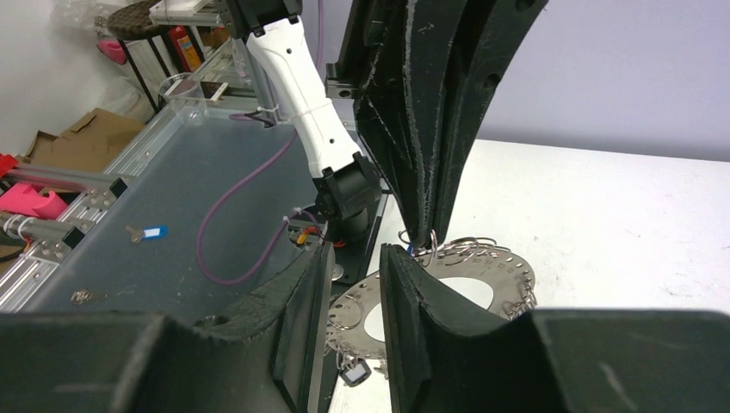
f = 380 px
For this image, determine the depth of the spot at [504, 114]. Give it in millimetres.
706 millimetres
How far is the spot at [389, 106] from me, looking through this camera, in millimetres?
183 millimetres
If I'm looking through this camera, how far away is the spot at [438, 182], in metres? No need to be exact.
0.17 metres
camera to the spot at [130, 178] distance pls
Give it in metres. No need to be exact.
0.74 metres
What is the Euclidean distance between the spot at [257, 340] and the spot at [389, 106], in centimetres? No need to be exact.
15 centimetres
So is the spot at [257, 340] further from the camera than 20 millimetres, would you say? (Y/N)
Y
